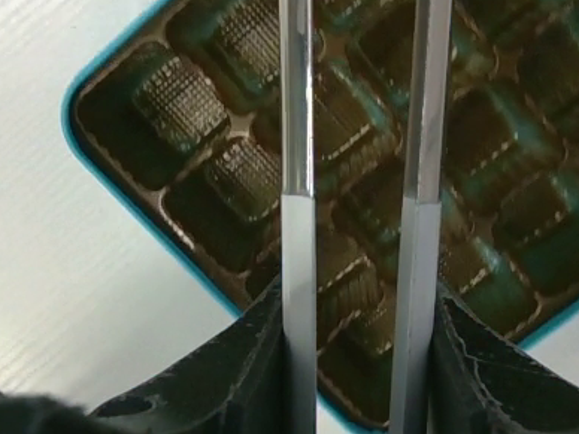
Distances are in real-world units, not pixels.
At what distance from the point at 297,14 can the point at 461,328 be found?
56 millimetres

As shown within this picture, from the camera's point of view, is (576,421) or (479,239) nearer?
(576,421)

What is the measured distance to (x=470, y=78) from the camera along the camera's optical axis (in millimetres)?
228

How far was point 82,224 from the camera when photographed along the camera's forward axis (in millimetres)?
301

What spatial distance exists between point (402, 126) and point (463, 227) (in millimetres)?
52

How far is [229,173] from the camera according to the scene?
0.244 m

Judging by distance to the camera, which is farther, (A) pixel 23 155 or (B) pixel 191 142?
(A) pixel 23 155

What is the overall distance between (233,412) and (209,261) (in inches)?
6.72

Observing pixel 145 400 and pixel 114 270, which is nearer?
pixel 145 400

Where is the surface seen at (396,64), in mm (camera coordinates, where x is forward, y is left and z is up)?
(262, -44, 63)

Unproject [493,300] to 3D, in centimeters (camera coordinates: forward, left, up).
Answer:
(24.9, -8.1, -3.3)

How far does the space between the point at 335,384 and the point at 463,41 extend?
0.139 meters

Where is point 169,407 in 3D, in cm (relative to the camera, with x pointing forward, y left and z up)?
(7.4, 1.3, -2.1)

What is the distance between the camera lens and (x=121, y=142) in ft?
0.771

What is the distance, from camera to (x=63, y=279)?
30.9 cm

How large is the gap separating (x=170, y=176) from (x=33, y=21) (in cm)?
9.7

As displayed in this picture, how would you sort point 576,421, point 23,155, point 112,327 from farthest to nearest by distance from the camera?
1. point 112,327
2. point 23,155
3. point 576,421

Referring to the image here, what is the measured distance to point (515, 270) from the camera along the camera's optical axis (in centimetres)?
24.6

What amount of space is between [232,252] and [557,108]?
13.2cm

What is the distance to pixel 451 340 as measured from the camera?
0.096 metres

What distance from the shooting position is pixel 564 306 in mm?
238

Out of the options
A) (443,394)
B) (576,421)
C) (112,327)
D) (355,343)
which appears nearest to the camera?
(576,421)

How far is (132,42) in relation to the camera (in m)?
0.220
